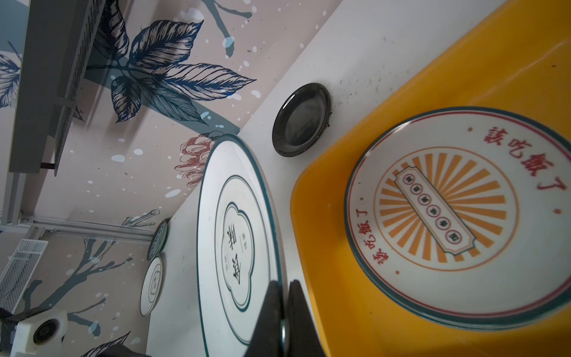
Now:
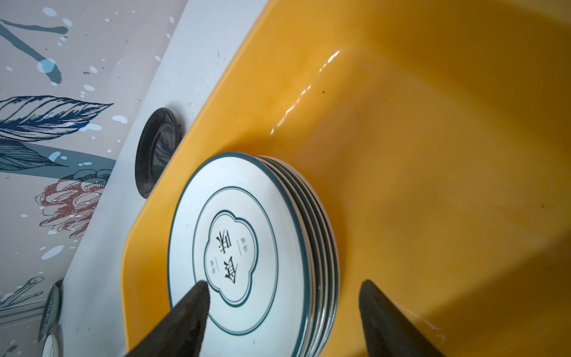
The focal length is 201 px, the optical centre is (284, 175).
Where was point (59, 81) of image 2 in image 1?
[230, 55]
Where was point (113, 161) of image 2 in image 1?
[238, 128]
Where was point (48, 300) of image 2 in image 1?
[156, 231]
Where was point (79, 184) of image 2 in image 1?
[210, 142]
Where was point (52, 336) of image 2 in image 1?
[158, 259]
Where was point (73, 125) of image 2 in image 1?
[225, 92]
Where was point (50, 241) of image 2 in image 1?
[175, 183]
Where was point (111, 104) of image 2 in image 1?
[255, 80]
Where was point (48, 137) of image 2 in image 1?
[207, 99]
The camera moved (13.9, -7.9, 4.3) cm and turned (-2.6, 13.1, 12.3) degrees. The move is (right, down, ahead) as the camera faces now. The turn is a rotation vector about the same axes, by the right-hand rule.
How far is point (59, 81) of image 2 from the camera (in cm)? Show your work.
Same point in image 1: (230, 55)
Lens distortion: small, but non-square pixels can throw off triangulation
Depth ≈ 38.2 cm
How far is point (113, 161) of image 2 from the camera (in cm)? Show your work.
Same point in image 1: (238, 128)
Lens distortion: small
With the camera's turn undone = (238, 128) rotated by (2.6, -13.1, -12.3) degrees = (174, 131)
Disparity in x = 174 - 113 = 61 px
Pixels from centre = 174 - 284 = -110 px
Depth = (focal length · move right - pixels from centre · move ahead) / disparity = (201 · 13.9 - (-110) · 4.3) / 61 = (2793.9 - (-473)) / 61 = 3266.9 / 61 = 53.6 cm
